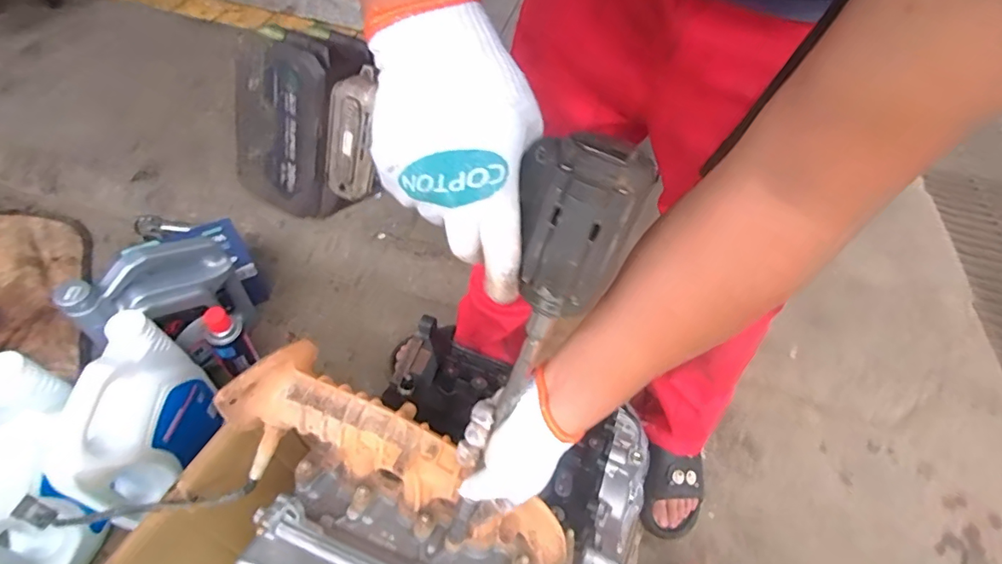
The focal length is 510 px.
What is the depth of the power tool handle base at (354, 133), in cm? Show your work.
Edge pixels: (362, 66), (362, 199)
True span ≈ 8.9 cm
Apparent span = 199 − 66 = 133 px
Depth = focal length × true span / apparent span = 510 × 8.9 / 133 = 34.1 cm
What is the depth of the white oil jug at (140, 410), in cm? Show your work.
Edge pixels: (140, 310), (43, 497)
True span ≈ 30.7 cm
Apparent span = √((140 − 43)² + (497 − 310)²) = 211 px
Depth = focal length × true span / apparent span = 510 × 30.7 / 211 = 74.2 cm
